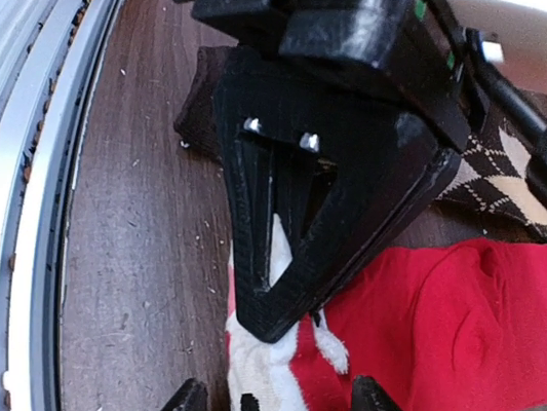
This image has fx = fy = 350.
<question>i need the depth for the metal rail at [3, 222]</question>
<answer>12.1 cm</answer>
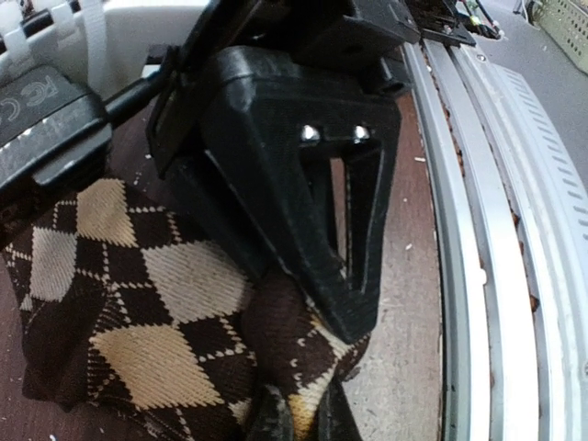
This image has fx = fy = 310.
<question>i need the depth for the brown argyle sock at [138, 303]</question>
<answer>10.3 cm</answer>
